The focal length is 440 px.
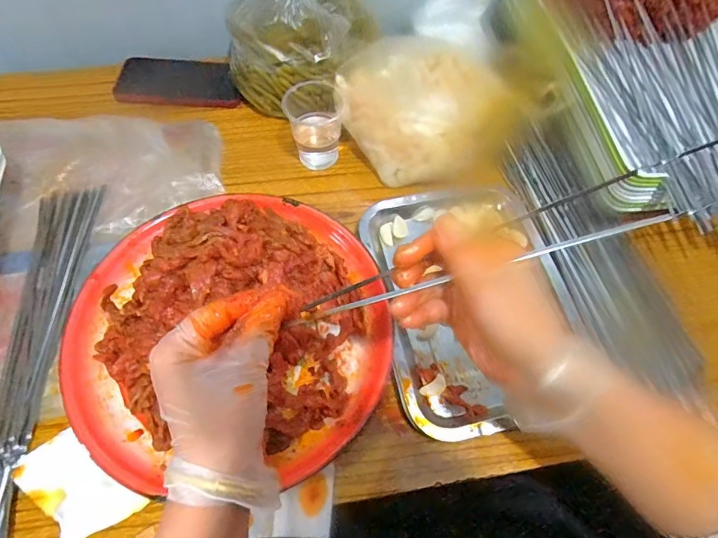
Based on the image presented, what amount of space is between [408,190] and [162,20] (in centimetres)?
55.6

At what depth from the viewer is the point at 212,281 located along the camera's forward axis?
0.376 metres

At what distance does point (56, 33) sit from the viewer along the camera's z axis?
26.91 inches

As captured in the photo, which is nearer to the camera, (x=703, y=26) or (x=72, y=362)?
(x=72, y=362)

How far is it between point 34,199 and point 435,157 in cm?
45.1

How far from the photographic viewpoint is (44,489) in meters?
0.355

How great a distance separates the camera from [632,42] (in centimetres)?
55.8

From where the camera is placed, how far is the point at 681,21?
21.51 inches

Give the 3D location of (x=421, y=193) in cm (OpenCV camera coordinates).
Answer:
(7.3, -9.0, 51.4)

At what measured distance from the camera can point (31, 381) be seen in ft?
1.295

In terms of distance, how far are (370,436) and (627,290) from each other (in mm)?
323

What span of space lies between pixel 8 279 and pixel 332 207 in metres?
0.340

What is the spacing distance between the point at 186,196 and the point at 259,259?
0.161 metres

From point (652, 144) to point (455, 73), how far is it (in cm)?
23.8

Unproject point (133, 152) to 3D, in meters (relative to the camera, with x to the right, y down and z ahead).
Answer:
(-0.266, -0.137, 0.514)

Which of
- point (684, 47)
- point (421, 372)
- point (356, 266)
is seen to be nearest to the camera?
point (421, 372)

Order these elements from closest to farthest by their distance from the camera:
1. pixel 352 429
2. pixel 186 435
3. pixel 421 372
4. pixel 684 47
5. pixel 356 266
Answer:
1. pixel 186 435
2. pixel 352 429
3. pixel 421 372
4. pixel 356 266
5. pixel 684 47

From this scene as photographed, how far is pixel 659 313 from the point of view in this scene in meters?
0.466

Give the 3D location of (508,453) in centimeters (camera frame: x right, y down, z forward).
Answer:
(13.2, 16.3, 38.5)

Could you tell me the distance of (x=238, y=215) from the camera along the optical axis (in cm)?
42.5

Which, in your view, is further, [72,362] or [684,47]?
[684,47]

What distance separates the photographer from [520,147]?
54.9cm

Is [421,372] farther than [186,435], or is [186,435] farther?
[421,372]
